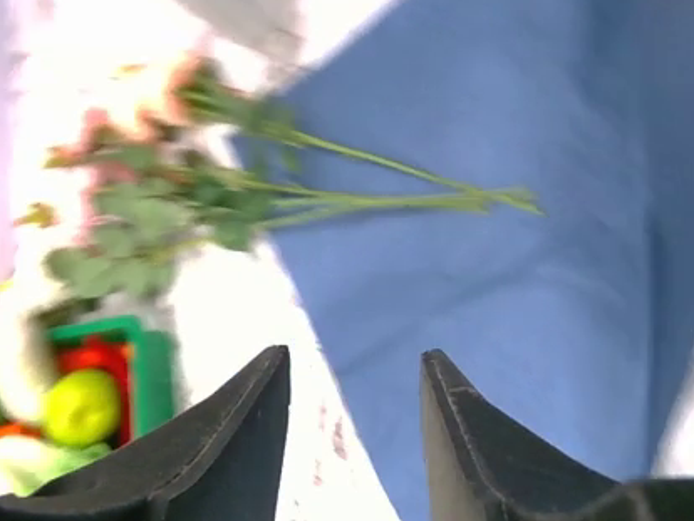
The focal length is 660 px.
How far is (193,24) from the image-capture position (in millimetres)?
726

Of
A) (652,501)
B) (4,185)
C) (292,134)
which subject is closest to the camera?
(652,501)

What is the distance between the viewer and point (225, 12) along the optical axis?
0.61 metres

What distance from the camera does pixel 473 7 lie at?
0.59m

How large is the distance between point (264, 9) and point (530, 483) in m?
0.62

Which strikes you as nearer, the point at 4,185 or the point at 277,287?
the point at 277,287

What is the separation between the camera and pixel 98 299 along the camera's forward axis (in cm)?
71.0

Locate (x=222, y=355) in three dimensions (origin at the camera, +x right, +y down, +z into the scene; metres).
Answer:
(-0.122, 0.094, 0.649)

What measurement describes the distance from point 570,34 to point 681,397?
1.004 feet

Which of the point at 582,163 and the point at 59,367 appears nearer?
the point at 582,163

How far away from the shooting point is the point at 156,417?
0.63m

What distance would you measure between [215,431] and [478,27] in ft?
1.82

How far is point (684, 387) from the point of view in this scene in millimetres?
468

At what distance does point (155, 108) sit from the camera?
662mm

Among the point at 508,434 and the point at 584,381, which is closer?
the point at 508,434

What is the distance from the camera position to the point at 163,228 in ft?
2.08

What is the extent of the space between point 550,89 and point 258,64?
29.9cm

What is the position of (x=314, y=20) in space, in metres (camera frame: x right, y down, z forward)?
(-0.032, -0.237, 0.658)

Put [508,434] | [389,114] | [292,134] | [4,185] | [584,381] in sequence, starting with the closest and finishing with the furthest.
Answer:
[508,434], [584,381], [389,114], [292,134], [4,185]

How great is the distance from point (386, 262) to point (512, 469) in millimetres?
509

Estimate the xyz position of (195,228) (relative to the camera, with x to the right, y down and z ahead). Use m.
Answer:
(-0.147, -0.031, 0.648)

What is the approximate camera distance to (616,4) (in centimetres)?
53.1

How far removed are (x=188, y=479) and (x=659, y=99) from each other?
0.53 metres
